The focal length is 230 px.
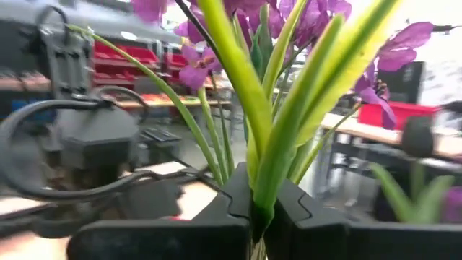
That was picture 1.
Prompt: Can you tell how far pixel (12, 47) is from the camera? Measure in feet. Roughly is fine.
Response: 10

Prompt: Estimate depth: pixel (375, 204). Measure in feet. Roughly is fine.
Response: 7

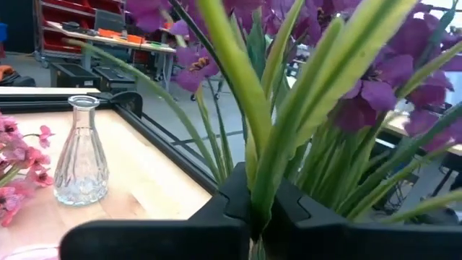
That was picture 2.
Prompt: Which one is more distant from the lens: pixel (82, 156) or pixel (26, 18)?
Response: pixel (26, 18)

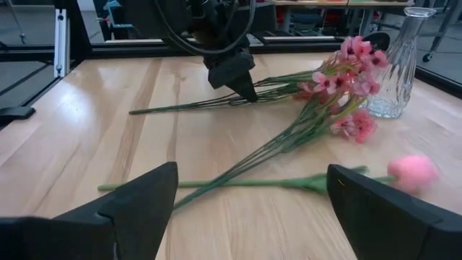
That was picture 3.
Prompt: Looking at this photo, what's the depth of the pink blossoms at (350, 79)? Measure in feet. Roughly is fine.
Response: 1

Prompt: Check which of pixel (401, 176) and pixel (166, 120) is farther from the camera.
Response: pixel (166, 120)

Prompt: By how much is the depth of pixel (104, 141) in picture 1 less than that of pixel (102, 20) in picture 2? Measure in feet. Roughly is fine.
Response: 10

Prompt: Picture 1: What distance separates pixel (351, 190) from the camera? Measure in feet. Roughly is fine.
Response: 9

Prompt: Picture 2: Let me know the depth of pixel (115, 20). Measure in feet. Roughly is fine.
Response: 11

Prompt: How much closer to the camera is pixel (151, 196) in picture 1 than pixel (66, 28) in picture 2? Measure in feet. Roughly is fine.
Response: 7

